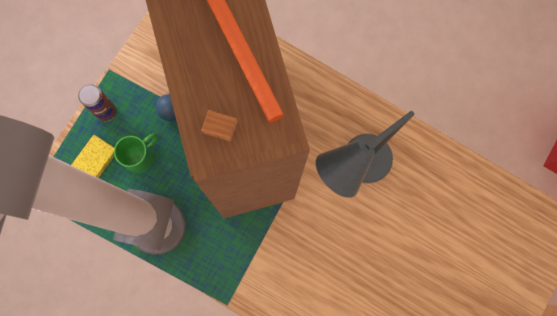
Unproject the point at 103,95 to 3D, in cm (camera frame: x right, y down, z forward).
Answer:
(-40.4, -14.3, 132.4)

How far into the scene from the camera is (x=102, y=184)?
945 mm

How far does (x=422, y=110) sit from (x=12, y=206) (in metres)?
1.834

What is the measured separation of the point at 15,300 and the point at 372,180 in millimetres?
1459

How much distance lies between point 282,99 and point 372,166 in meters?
0.583

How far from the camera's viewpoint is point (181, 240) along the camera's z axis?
136.0 cm

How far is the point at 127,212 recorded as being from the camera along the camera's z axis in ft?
3.388

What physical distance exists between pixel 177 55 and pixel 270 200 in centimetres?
49.6

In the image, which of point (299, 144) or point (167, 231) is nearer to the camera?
point (299, 144)

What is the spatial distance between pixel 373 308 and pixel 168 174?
23.57 inches

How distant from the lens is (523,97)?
7.480ft

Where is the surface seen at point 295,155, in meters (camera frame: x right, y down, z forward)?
(0.027, -0.004, 0.870)

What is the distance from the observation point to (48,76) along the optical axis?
89.23 inches

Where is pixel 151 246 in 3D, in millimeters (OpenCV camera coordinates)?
(-264, 183, 1178)

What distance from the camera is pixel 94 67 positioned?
2.277 m

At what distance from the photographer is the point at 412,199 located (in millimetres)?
1400

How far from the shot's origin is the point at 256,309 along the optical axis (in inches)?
52.73

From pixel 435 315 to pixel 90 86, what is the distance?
38.34 inches

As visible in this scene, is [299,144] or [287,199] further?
[287,199]

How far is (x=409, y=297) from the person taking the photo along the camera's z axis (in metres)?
1.350
